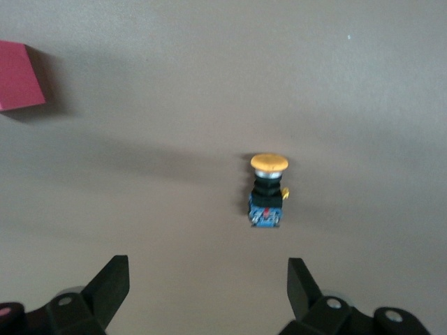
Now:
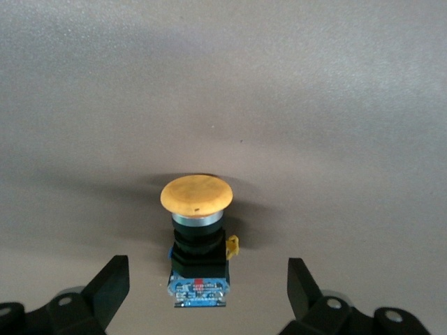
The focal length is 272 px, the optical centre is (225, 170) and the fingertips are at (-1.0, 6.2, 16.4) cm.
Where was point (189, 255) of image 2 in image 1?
[261, 194]
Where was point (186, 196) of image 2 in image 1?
[262, 162]
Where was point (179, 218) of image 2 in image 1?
[257, 173]
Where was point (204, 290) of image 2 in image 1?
[268, 216]
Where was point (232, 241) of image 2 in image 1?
[285, 190]
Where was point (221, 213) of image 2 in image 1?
[280, 173]
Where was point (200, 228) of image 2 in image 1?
[269, 179]
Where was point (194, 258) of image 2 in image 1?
[264, 196]
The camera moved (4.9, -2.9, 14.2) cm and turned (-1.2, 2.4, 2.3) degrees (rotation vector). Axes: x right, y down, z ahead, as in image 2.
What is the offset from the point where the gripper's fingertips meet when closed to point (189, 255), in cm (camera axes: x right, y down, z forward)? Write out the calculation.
Match in image 1: (261, 194)
Lens distortion: small
With the camera's turn undone = (261, 194) rotated by (1.2, -2.4, -2.3) degrees = (250, 187)
Disparity in y = 187 - 255 = -68 px
Pixels from centre = 187 - 170 = 17 px
Depth = (focal length × move down - pixels from centre × move ahead) / disparity = (272 × (-2.9) - 17 × 14.2) / (-68) = (-788.8 - 241.4) / (-68) = -1030.2 / (-68) = 15.2 cm
Right of the camera = (x - centre x) × depth / focal length = (189 - 225) × 15.2 / 272 = -2.0 cm
Down from the camera = (y - centre y) × depth / focal length = (255 - 170) × 15.2 / 272 = 4.8 cm
Offset = (right, down, depth) - fingertips = (-2.0, 4.8, 15.2) - (-1.0, 6.2, 16.4) = (-1.0, -1.4, -1.2) cm
Between the fingers? maybe
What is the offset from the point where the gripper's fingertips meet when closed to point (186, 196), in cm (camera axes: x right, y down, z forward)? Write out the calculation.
Match in image 1: (262, 162)
Lens distortion: small
With the camera's turn undone = (262, 162) rotated by (1.2, -2.4, -2.3) degrees = (250, 155)
Disparity in x = 250 - 186 = 64 px
Pixels from centre = 250 - 225 = 25 px
Depth = (focal length × move right - pixels from centre × move ahead) / disparity = (272 × 4.9 - 25 × 14.2) / 64 = (1332.8 - 355) / 64 = 977.8 / 64 = 15.3 cm
Right of the camera = (x - centre x) × depth / focal length = (186 - 225) × 15.3 / 272 = -2.2 cm
Down from the camera = (y - centre y) × depth / focal length = (196 - 170) × 15.3 / 272 = 1.5 cm
Offset = (right, down, depth) - fingertips = (-2.2, 1.5, 15.3) - (-1.0, 6.2, 16.4) = (-1.2, -4.7, -1.1) cm
Between the fingers? no
